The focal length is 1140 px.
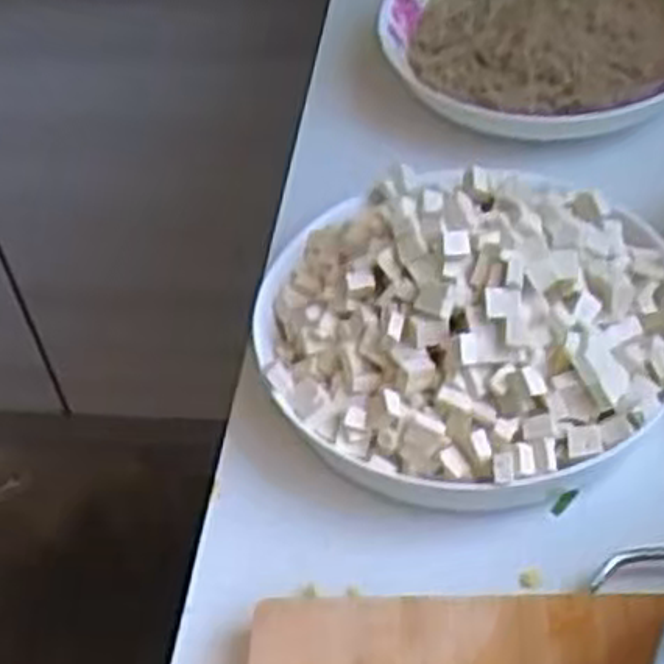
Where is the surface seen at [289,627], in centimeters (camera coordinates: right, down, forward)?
(-1.7, 11.6, 44.3)

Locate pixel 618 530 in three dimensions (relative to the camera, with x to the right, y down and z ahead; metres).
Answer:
(0.125, 0.087, 0.492)

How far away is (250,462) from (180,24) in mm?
528

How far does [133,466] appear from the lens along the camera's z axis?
1.382m

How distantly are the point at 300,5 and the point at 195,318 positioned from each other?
410 millimetres

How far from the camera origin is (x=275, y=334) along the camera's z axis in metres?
0.543

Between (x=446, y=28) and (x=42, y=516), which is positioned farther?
(x=42, y=516)

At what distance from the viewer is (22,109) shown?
1035 millimetres

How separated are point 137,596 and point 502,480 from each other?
902mm

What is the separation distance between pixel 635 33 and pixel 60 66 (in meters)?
0.520

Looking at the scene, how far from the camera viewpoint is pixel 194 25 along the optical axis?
93.6 cm

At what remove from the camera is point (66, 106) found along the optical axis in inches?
40.72

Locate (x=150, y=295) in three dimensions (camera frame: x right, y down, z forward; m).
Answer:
(-0.189, -0.038, 1.197)

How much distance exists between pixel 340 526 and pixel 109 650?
0.848 metres

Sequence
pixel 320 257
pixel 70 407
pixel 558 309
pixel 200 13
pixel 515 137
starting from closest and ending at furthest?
pixel 558 309
pixel 320 257
pixel 515 137
pixel 200 13
pixel 70 407

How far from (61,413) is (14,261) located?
0.264 meters

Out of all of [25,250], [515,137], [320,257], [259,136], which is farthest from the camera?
[25,250]

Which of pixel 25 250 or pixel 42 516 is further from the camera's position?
pixel 42 516

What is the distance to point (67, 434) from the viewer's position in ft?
4.620

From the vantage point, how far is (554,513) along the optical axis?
1.603 feet

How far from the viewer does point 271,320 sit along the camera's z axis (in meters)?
0.543

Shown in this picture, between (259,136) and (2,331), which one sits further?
(2,331)

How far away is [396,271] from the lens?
0.498m
